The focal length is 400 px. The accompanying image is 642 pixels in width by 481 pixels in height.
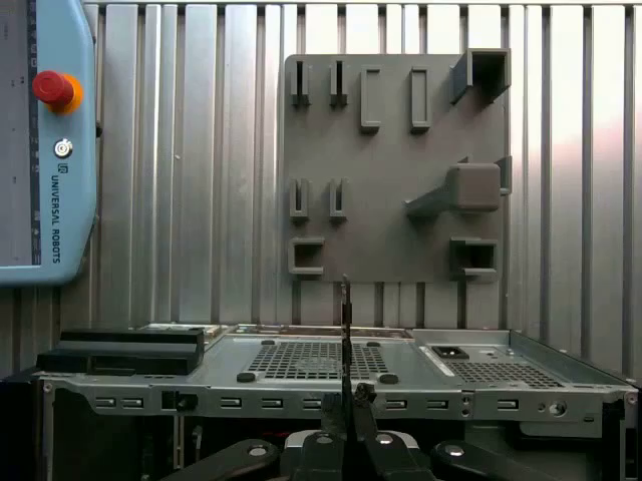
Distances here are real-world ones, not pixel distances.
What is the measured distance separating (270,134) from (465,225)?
0.204m

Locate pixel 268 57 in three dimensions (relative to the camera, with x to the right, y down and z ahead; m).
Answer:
(-0.050, -0.183, 0.384)

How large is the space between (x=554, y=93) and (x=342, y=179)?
0.223 m

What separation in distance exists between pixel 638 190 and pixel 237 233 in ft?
1.271

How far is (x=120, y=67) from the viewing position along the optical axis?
1.267 ft

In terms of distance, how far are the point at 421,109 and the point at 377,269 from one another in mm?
154

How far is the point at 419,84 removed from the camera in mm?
369

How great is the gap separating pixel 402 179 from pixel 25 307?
38.4 cm

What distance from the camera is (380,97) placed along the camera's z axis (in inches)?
14.68

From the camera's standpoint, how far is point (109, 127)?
0.386 m

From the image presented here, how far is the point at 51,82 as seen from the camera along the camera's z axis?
0.334 meters

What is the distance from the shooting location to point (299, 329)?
0.376 m

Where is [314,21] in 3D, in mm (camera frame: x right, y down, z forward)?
(-5, -218, 383)

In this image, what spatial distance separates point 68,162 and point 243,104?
166 millimetres

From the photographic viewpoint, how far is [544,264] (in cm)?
37.8

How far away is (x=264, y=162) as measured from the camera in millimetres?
382

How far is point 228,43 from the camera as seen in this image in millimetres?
385

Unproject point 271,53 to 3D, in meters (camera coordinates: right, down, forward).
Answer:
(-0.047, -0.187, 0.384)
